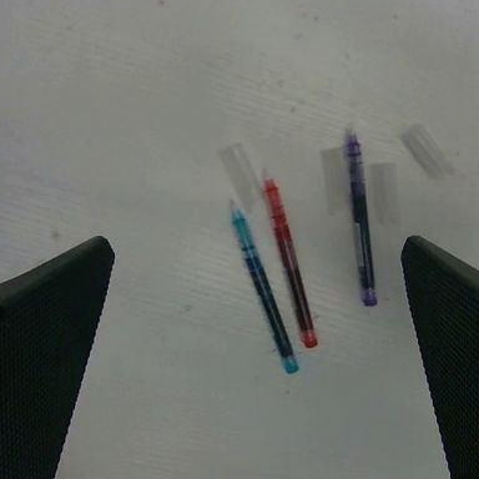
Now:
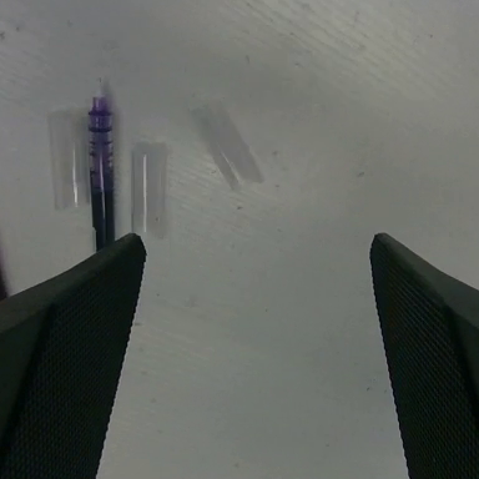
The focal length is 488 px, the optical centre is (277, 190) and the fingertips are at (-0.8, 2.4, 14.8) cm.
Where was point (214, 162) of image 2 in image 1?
[422, 167]
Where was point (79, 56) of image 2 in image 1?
[336, 113]
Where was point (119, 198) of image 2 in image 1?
[368, 201]
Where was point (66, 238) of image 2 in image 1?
[337, 233]
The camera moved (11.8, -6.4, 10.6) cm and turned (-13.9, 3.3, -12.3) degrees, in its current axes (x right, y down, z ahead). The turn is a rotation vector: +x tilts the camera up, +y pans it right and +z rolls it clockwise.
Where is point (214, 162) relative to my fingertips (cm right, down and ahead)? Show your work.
Match in image 1: (422, 167)
Lens distortion: small
Corrected for the turn = (422, 167) rotated by (13.9, -3.3, 12.3) degrees = (411, 77)
Disparity in x = 411 − 214 = 197 px
Pixels from centre = 411 − 277 = 134 px
Depth = (focal length × move right − pixels from centre × move ahead) / disparity = (488 × 11.8 − 134 × 10.6) / 197 = (5758.4 − 1420.4) / 197 = 4338 / 197 = 22.0 cm
Right of the camera = (x − centre x) × depth / focal length = (214 − 277) × 22.0 / 488 = -2.8 cm
Down from the camera = (y − centre y) × depth / focal length = (162 − 190) × 22.0 / 488 = -1.3 cm
From the fingertips = (right, down, depth) − fingertips = (-2.8, -1.3, 22.0) − (-0.8, 2.4, 14.8) = (-2.0, -3.7, 7.2) cm
Would closing now pinch that exact spot? no
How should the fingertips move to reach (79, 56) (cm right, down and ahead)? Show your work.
Match in image 1: (336, 113)
Lens distortion: small
Corrected for the turn = (336, 113) rotated by (13.9, -3.3, 12.3) degrees = (340, -1)
Disparity in x = 340 − 79 = 261 px
Pixels from centre = 340 − 277 = 63 px
Depth = (focal length × move right − pixels from centre × move ahead) / disparity = (488 × 11.8 − 63 × 10.6) / 261 = (5758.4 − 667.8) / 261 = 5090.6 / 261 = 19.5 cm
Right of the camera = (x − centre x) × depth / focal length = (79 − 277) × 19.5 / 488 = -7.9 cm
Down from the camera = (y − centre y) × depth / focal length = (56 − 190) × 19.5 / 488 = -5.4 cm
From the fingertips = (right, down, depth) − fingertips = (-7.9, -5.4, 19.5) − (-0.8, 2.4, 14.8) = (-7.1, -7.8, 4.7) cm
Would closing now pinch that exact spot? no
